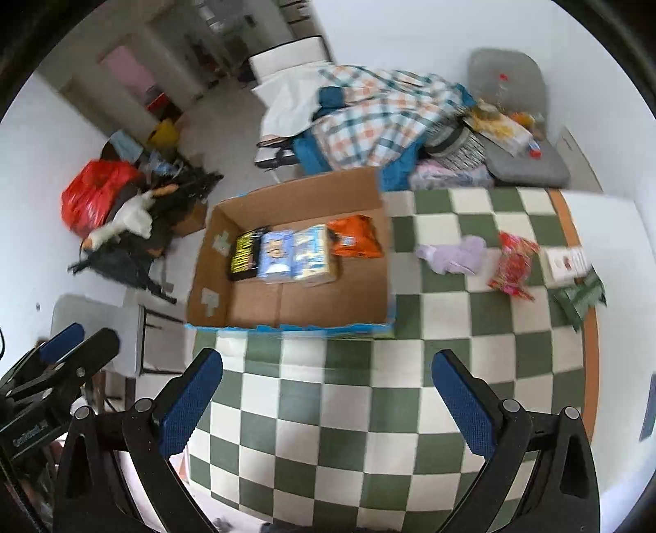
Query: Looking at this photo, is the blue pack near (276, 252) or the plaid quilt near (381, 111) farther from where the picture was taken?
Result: the plaid quilt
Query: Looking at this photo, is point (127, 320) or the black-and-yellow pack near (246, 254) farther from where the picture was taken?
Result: point (127, 320)
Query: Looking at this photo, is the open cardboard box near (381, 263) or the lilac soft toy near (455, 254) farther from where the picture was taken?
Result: the open cardboard box
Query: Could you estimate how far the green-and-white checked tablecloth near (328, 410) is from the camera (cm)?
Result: ~36.9 cm
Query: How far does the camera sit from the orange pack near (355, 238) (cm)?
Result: ~40.7 cm
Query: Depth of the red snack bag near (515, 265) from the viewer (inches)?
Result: ~12.7 in
